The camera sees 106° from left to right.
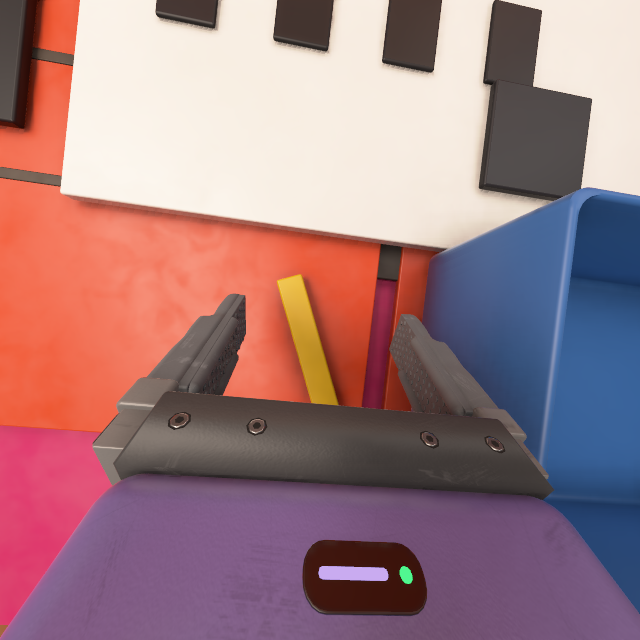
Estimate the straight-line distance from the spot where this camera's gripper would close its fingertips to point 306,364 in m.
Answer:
0.061

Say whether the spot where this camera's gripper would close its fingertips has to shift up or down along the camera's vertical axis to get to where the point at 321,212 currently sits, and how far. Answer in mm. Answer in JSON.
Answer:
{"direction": "up", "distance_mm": 92}

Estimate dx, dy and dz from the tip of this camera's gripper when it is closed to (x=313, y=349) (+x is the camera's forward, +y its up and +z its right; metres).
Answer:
(0.048, -0.022, -0.007)

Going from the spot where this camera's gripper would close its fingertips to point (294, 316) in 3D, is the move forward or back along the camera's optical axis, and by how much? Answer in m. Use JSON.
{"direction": "forward", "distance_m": 0.046}

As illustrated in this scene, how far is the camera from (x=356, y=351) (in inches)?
8.61

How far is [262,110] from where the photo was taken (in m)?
0.196

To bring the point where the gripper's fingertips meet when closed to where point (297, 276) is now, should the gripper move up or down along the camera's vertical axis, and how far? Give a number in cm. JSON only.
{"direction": "up", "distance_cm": 3.8}

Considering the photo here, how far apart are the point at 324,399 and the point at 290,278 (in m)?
0.105

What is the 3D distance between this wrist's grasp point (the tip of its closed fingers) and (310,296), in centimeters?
6.6

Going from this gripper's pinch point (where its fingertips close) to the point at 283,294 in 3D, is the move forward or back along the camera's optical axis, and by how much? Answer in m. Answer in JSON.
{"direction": "forward", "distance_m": 0.045}

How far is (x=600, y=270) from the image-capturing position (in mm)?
198

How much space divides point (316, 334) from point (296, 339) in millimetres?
17

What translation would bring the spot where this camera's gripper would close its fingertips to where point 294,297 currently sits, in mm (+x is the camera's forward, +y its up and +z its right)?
(46, 21, -22)

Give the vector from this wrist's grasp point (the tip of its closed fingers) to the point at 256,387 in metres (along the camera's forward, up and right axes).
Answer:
(0.059, -0.057, -0.057)

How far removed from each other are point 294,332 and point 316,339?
1.9cm

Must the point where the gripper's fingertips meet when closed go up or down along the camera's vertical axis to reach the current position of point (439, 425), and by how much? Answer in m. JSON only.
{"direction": "down", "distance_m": 0.026}

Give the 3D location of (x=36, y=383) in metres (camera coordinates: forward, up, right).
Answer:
(0.199, -0.052, -0.233)

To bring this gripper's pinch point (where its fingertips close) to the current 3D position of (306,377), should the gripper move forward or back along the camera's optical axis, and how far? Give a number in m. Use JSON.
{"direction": "forward", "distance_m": 0.048}

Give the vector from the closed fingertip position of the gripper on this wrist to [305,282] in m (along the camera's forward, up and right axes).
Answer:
(0.061, 0.036, -0.014)

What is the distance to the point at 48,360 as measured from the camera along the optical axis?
0.653 ft
